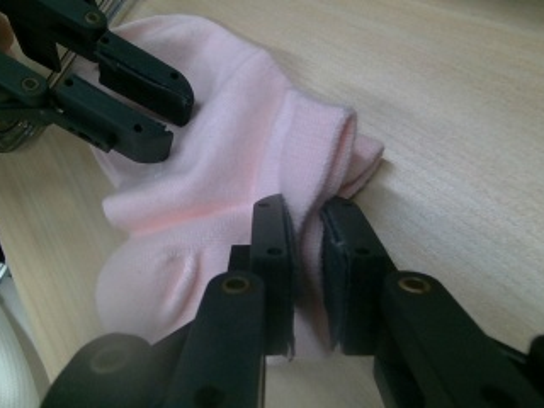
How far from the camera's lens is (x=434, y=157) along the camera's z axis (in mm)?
106

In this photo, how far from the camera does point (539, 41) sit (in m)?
0.10

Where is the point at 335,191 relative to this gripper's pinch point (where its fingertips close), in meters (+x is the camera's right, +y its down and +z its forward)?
(0.008, -0.009, -0.018)

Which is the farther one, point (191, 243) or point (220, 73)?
point (220, 73)

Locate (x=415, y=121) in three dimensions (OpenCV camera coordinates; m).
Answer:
(0.043, -0.025, 0.111)

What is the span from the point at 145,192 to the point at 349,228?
7.7cm

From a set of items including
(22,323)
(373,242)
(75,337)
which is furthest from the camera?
(22,323)

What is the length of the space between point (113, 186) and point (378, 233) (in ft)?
0.40

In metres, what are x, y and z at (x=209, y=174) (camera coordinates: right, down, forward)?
(-0.019, -0.009, 0.114)

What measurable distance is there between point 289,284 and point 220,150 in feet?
0.19

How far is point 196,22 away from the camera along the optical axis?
0.16 m

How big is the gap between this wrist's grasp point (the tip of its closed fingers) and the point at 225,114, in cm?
4.2

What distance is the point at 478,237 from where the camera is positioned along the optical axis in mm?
95

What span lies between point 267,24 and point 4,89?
98 millimetres

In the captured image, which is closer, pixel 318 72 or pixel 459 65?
pixel 459 65

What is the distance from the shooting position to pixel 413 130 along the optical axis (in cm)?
11.1

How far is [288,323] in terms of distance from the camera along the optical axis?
0.234 feet

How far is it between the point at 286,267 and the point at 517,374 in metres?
0.04

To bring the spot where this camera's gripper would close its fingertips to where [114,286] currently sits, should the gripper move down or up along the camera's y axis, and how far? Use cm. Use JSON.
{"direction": "down", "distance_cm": 2.4}

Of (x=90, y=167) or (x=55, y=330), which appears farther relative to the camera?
(x=90, y=167)

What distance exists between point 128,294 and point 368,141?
0.10 m

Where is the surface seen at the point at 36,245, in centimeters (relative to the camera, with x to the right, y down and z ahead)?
(-11.9, 2.1, 18.5)

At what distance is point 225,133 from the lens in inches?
4.56

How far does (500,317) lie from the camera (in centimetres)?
8.8

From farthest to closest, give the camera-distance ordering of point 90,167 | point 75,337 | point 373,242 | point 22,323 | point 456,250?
point 22,323 → point 90,167 → point 75,337 → point 456,250 → point 373,242

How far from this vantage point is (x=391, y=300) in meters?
0.06

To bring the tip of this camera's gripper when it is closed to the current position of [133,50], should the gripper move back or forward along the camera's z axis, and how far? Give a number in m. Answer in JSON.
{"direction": "forward", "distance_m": 0.029}
